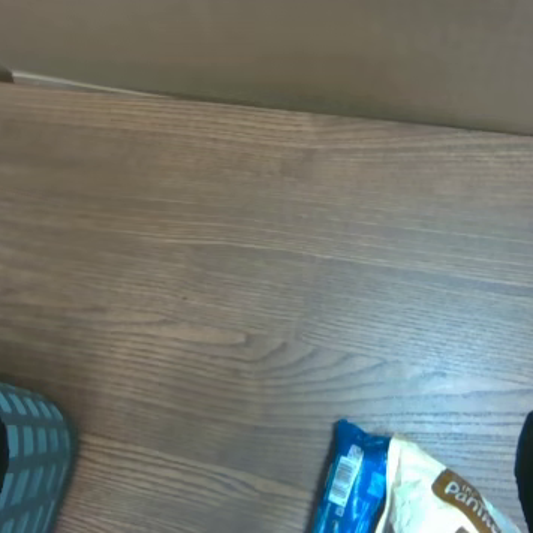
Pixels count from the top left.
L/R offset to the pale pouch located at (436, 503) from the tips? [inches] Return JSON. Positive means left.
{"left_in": -5.7}
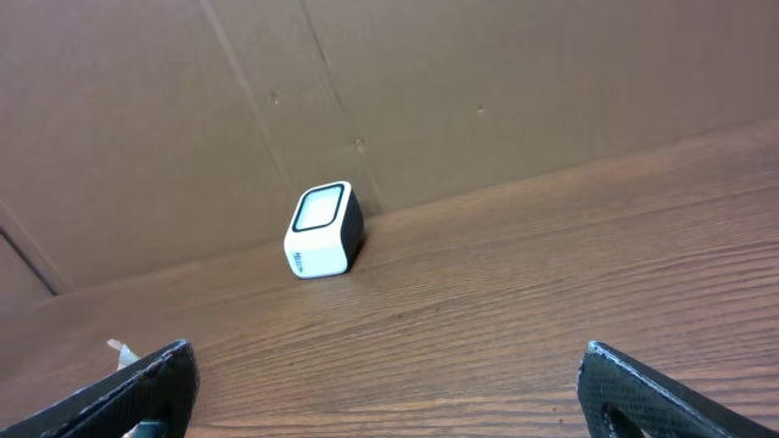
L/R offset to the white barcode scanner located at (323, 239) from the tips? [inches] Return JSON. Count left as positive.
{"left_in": 3.3}
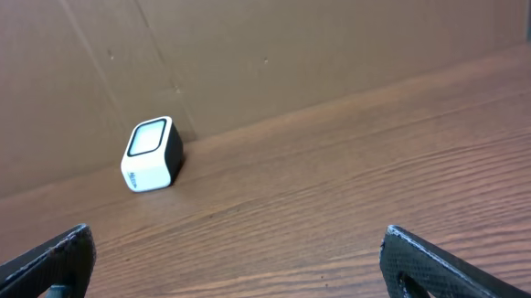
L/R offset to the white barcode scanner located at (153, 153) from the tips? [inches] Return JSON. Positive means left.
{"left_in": 5.7}
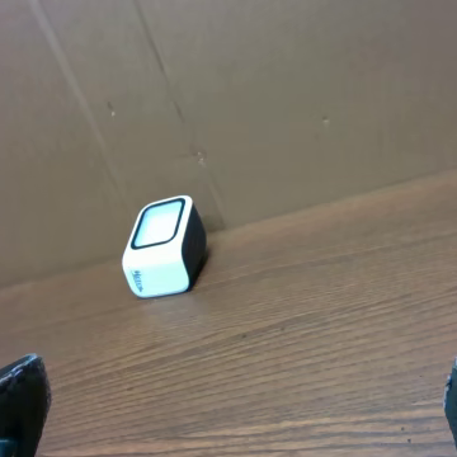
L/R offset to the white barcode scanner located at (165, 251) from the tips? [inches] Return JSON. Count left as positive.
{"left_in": 4.0}
